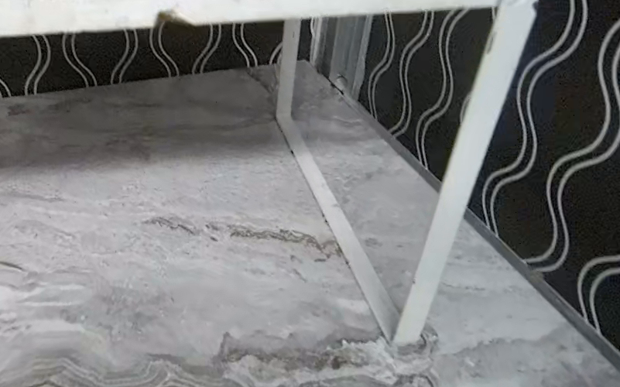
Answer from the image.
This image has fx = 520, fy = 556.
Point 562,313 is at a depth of 30.7 centimetres.
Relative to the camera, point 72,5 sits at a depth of 13.0 centimetres.
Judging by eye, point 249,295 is 27.7 centimetres from the camera.
